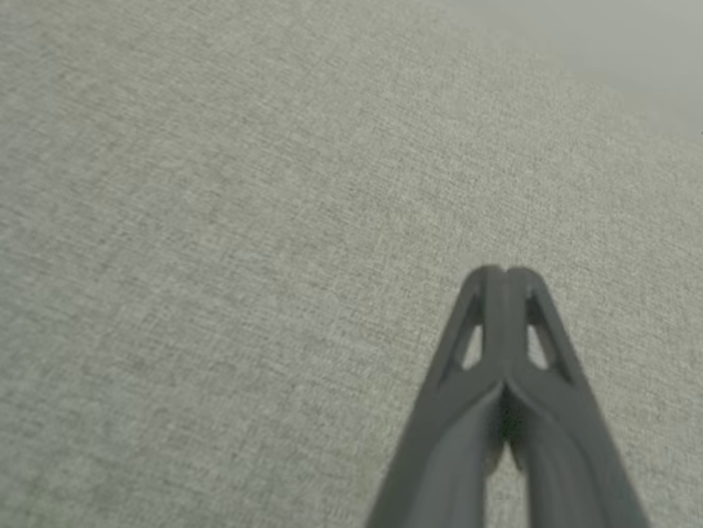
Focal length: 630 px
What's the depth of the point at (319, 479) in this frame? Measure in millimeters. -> 153mm
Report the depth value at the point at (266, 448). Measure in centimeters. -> 15.5cm
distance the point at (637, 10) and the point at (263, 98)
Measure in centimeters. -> 52.8cm
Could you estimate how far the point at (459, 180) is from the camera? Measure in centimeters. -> 23.9cm
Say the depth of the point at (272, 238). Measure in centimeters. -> 19.6cm
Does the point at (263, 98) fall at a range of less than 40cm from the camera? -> yes
